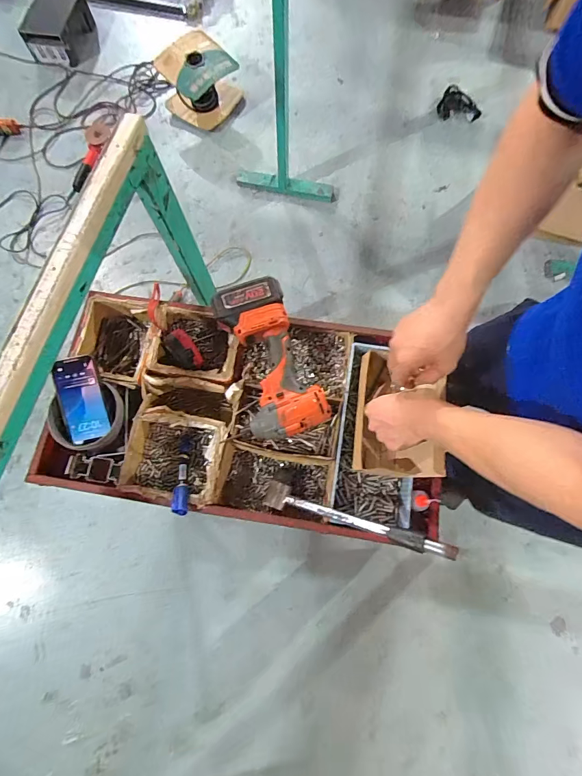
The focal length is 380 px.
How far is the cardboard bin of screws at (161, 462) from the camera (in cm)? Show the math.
Opposite edges: (124, 454), (224, 477)
Physical size across the view ≈ 17.1 cm
Size in pixels = sqrt((224 - 124)^2 + (477 - 454)^2) = 103 px
Depth = focal length * physical size / size in pixels = 380 * 17.1 / 103 = 63.1 cm
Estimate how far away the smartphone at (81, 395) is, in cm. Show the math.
Opposite edges: (68, 358), (92, 441)
Physical size across the view ≈ 14.2 cm
Size in pixels = sqrt((92 - 68)^2 + (441 - 358)^2) = 86 px
Depth = focal length * physical size / size in pixels = 380 * 14.2 / 86 = 62.7 cm
